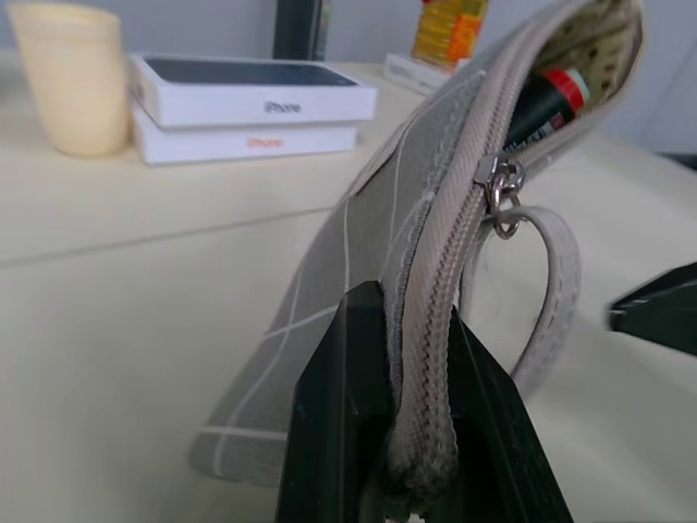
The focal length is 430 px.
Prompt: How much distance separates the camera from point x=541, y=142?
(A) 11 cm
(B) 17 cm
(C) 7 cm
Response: A

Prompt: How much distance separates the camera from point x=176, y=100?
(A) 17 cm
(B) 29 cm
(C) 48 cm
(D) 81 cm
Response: B

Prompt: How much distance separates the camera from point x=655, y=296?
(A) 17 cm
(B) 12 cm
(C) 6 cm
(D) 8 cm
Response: B

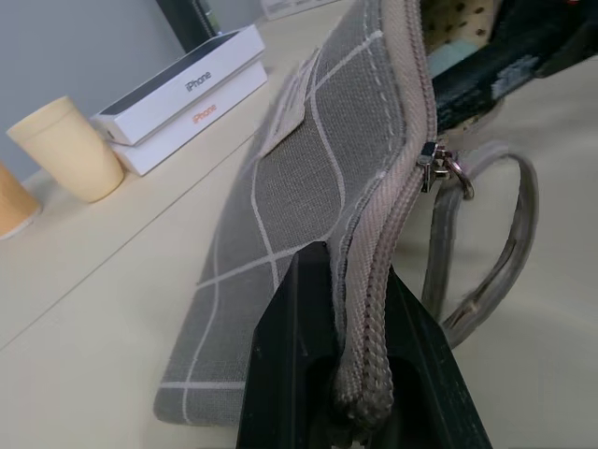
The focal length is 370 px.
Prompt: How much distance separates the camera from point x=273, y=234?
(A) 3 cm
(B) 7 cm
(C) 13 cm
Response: C

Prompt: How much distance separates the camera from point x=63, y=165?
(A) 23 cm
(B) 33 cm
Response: B

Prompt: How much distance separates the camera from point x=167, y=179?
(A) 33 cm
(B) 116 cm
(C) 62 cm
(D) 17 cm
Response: A

